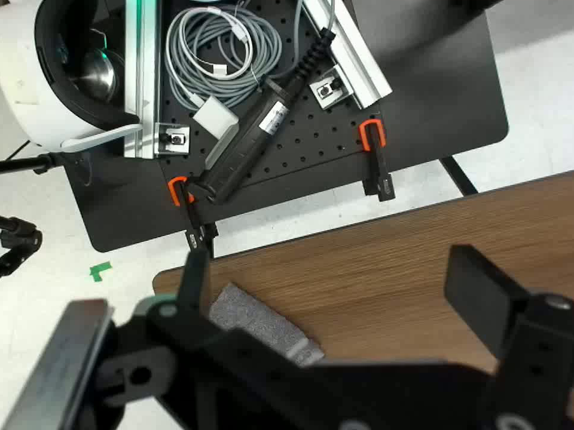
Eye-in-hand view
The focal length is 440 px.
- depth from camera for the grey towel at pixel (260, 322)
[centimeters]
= 61.9
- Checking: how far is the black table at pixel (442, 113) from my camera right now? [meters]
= 0.588
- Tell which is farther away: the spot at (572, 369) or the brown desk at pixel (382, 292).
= brown desk at pixel (382, 292)
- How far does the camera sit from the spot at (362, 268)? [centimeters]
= 62.4
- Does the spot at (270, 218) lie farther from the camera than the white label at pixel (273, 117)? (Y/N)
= Y.
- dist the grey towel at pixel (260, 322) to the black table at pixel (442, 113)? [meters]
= 0.374
